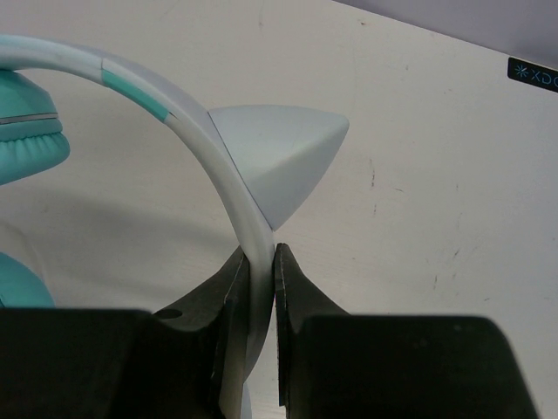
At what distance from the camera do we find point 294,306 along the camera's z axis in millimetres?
83

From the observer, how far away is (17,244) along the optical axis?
331 mm

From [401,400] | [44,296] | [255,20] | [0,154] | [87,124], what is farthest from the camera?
[255,20]

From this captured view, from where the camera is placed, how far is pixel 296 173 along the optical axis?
120 millimetres

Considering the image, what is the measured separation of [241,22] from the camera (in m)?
0.418

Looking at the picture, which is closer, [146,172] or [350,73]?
[146,172]

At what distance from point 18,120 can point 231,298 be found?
0.095 metres

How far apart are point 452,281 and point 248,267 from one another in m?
0.339

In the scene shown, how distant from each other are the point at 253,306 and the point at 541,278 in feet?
1.385

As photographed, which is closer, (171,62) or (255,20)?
(171,62)

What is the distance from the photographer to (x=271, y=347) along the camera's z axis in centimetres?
34.3

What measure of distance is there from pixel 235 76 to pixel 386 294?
0.302m

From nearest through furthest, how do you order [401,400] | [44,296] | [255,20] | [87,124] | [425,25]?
[401,400], [44,296], [87,124], [255,20], [425,25]

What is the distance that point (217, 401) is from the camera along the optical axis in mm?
71

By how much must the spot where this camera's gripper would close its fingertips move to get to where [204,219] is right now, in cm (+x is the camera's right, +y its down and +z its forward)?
(-7.3, -1.1, 21.1)

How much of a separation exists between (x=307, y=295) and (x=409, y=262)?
0.321 metres

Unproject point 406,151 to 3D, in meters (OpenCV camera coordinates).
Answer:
(0.154, -0.076, 0.410)

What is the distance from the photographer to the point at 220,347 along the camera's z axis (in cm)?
6.7

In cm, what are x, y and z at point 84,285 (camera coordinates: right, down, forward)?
(-19.1, 6.9, 33.1)

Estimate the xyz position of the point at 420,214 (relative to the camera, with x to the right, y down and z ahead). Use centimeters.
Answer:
(16.4, -0.1, 39.5)

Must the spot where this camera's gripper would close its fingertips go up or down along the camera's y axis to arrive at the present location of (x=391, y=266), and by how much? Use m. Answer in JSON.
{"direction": "down", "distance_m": 0.041}

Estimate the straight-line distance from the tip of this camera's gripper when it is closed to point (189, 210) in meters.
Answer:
0.230

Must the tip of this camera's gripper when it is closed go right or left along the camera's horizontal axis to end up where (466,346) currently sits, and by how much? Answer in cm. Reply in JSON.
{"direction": "right", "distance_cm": 2.4}

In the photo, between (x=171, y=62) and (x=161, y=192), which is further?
(x=171, y=62)

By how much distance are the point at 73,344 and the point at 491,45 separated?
584 millimetres

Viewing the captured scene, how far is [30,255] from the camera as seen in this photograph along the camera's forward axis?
0.330 metres

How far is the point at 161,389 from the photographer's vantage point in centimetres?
4.4
